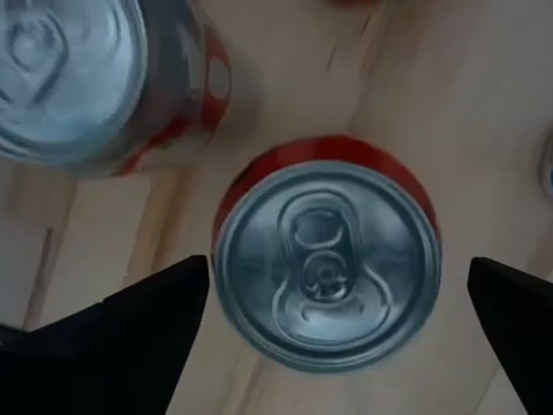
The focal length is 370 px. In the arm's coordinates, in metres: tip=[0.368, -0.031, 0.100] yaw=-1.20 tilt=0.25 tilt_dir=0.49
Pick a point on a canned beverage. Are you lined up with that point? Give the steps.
Canned beverage: pixel (326, 248)
Spot straight below the gripper: (342, 275)
Error right in the picture ≈ -0.005 m
Error up in the picture ≈ 0.010 m
Picture right, in the arm's axes = (cos(yaw), sin(yaw)) = (cos(-1.20), sin(-1.20)) = (0.362, -0.932)
Picture up, in the arm's axes = (-sin(yaw), cos(yaw)) = (0.932, 0.362)
Move = error right × picture right + error up × picture up = -0.005 × (0.362, -0.932) + 0.010 × (0.932, 0.362) = (0.008, 0.008) m
New position = tip + move = (0.368, -0.031) + (0.008, 0.008) = (0.376, -0.023) m
Length of the move = √(0.008² + 0.008²) = 0.011 m
Lined up (within 0.02 m)? 0.011 < 0.02, so yes
